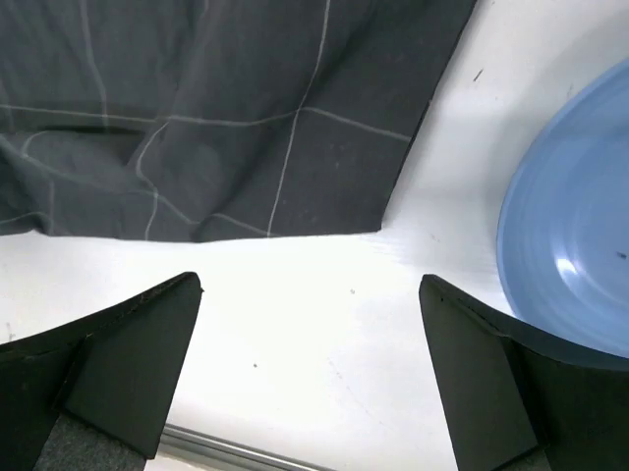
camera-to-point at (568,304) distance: 23 centimeters
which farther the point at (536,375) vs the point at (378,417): the point at (378,417)
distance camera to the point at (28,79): 29 centimeters
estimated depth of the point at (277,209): 27 centimeters
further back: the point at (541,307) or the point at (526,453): the point at (541,307)
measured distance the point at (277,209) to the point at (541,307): 18 centimeters
